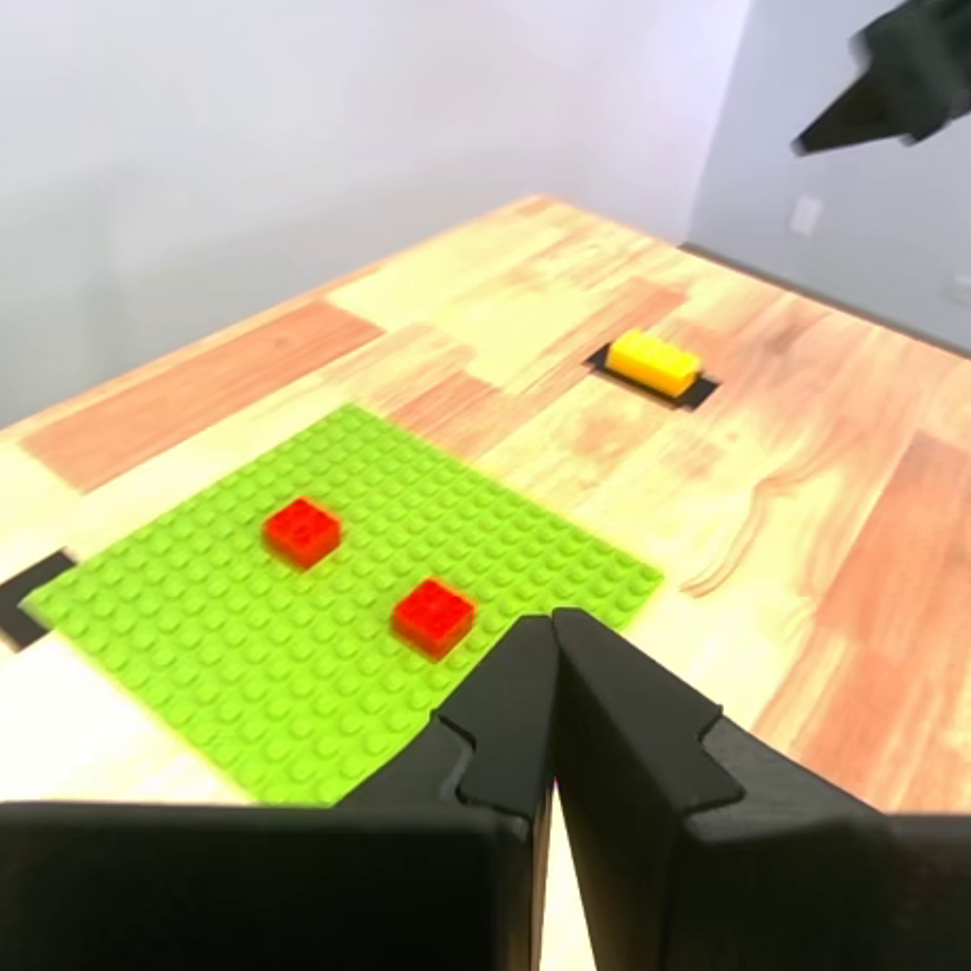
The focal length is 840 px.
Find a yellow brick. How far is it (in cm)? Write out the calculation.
Position in the image: (644, 358)
Edge pixels: (614, 345), (693, 381)
Size in the image = sqrt((693 - 614)^2 + (381 - 345)^2) = 87 px
Physical size: about 6.8 cm
Depth = focal length * physical size / size in the image = 840 * 6.8 / 87 = 65.7 cm
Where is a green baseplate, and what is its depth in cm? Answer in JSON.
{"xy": [278, 665], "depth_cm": 41.6}
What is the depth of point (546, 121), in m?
1.83
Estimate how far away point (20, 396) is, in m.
1.11
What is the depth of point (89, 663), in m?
0.41
